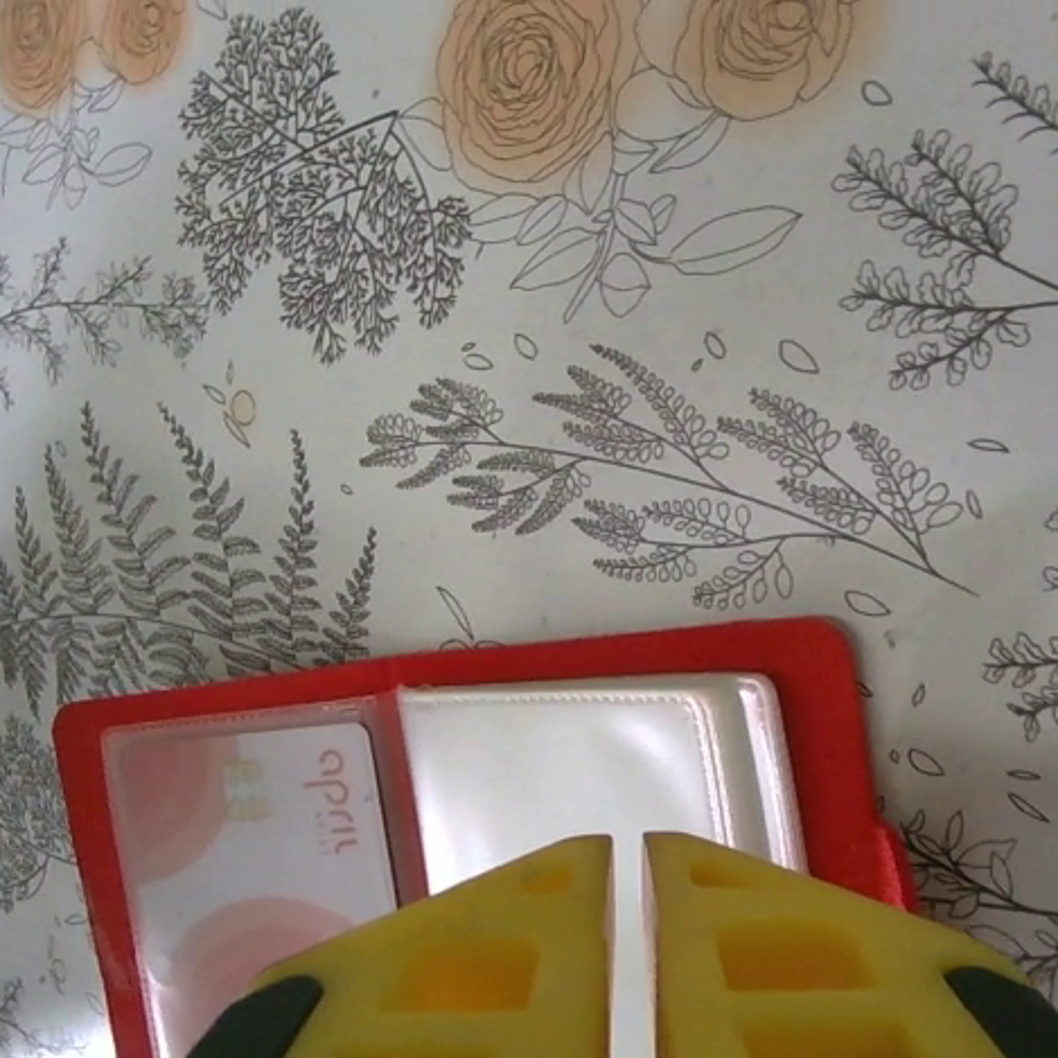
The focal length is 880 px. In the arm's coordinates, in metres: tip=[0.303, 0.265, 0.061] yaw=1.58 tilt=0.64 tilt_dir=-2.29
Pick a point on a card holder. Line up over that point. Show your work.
Card holder: pixel (820, 677)
Going straight down, the gripper lands at: (760, 776)
Offset right in the picture ≈ 0.008 m
Offset up in the picture ≈ 0.014 m
Picture right, in the arm's axes = (cos(yaw), sin(yaw)) = (cos(1.58), sin(1.58)) = (-0.009, 1.000)
Picture up, in the arm's axes = (-sin(yaw), cos(yaw)) = (-1.000, -0.009)
Move = offset right × picture right + offset up × picture up = 0.008 × (-0.009, 1.000) + 0.014 × (-1.000, -0.009) = (-0.014, 0.008) m
Goal = tip + move = (0.303, 0.265) + (-0.014, 0.008) = (0.289, 0.273) m
Length of the move = √((-0.014)² + 0.008²) = 0.016 m
Lined up before moving (within 0.02 m)? 0.016 < 0.02, so yes
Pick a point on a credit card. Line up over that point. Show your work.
Credit card: pixel (251, 835)
Going straight down, the gripper lands at: (760, 776)
Offset right in the picture ≈ -0.098 m
Offset up in the picture ≈ -0.021 m
Picture right, in the arm's axes = (cos(yaw), sin(yaw)) = (cos(1.58), sin(1.58)) = (-0.009, 1.000)
Picture up, in the arm's axes = (-sin(yaw), cos(yaw)) = (-1.000, -0.009)
Move = offset right × picture right + offset up × picture up = -0.098 × (-0.009, 1.000) + (-0.021) × (-1.000, -0.009) = (0.022, -0.098) m
Goal = tip + move = (0.303, 0.265) + (0.022, -0.098) = (0.325, 0.167) m
Length of the move = √(0.022² + (-0.098)²) = 0.100 m
Lined up before moving (within 0.02 m)? 0.100 ≥ 0.02, so no
